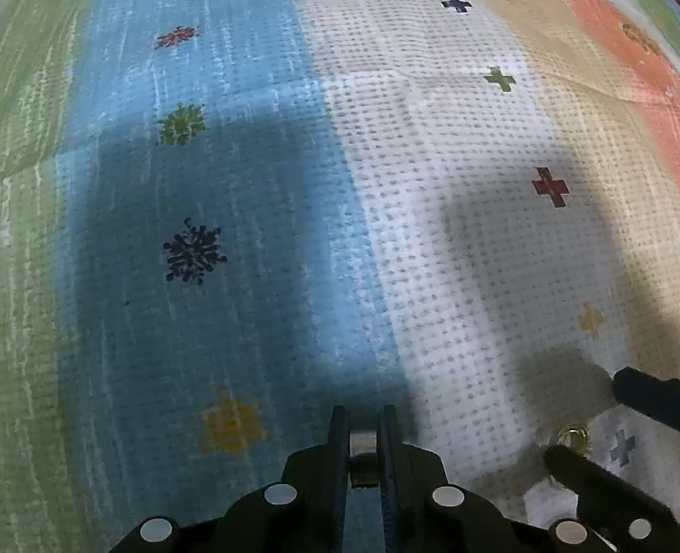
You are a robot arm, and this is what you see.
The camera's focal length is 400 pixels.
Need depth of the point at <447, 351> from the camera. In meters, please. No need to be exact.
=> The depth is 0.13 m.
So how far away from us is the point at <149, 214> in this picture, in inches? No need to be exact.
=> Looks like 5 in.
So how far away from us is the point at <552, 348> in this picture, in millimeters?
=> 131 mm or so.
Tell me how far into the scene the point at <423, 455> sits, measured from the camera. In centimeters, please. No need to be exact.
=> The depth is 9 cm.
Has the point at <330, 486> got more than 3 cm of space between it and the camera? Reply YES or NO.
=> YES.
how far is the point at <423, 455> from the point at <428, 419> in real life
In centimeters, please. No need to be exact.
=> It's about 3 cm.
